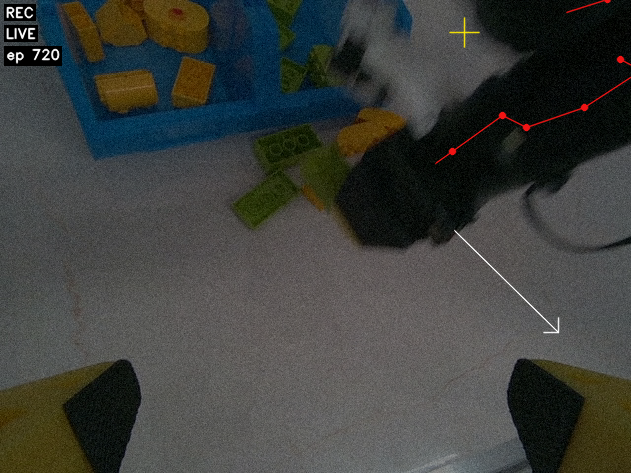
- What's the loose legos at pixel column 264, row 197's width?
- That'd be about 30 mm.
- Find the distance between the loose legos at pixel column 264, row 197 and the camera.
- I'd say 374 mm.
